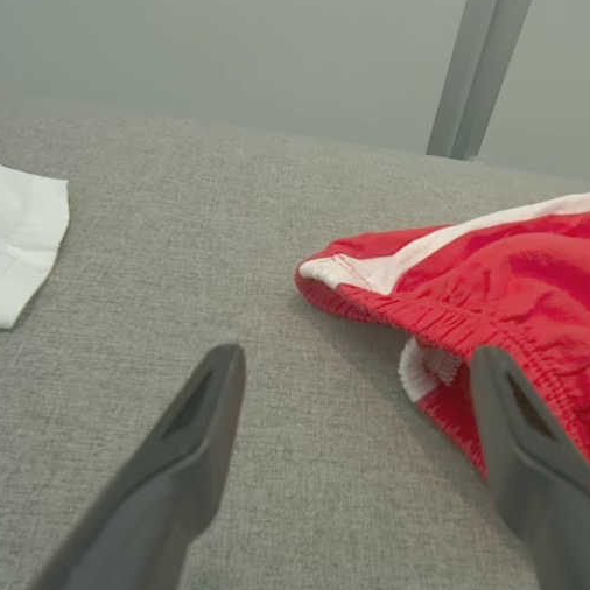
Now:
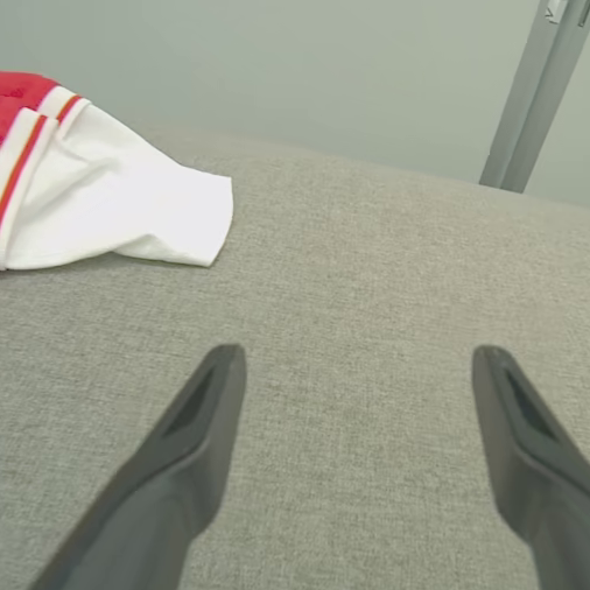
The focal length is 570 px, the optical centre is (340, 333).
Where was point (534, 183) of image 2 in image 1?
[490, 138]
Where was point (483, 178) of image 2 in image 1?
[433, 137]
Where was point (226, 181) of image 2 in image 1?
[61, 185]
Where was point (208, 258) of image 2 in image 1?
[9, 315]
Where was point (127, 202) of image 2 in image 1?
out of view
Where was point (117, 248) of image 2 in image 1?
out of view
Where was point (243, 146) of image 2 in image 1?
[108, 126]
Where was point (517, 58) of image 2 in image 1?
out of view
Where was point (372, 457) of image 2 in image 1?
out of view
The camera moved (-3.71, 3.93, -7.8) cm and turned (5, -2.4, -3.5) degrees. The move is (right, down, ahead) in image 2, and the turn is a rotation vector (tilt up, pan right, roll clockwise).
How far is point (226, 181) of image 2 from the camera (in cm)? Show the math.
Same point in image 1: (61, 185)
Lens distortion: small
Corrected for the turn = (61, 185) rotated by (-5, 2.4, 3.5) degrees = (103, 224)
Parallax in x = 103 − 226 = -123 px
Pixels from centre = 103 − 340 = -237 px
Depth = (focal length × move right − pixels from centre × move ahead) / parallax = (570 × (-3.71) − (-237) × (-7.8)) / (-123) = (-2114.7 − 1848.6) / (-123) = -3963.3 / (-123) = 32.2 cm
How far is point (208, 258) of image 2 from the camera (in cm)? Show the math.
Same point in image 1: (9, 315)
Lens distortion: small
Corrected for the turn = (9, 315) rotated by (-5, 2.4, 3.5) degrees = (40, 346)
Parallax in x = 40 − 208 = -168 px
Pixels from centre = 40 − 340 = -300 px
Depth = (focal length × move right − pixels from centre × move ahead) / parallax = (570 × (-3.71) − (-300) × (-7.8)) / (-168) = (-2114.7 − 2340) / (-168) = -4454.7 / (-168) = 26.5 cm
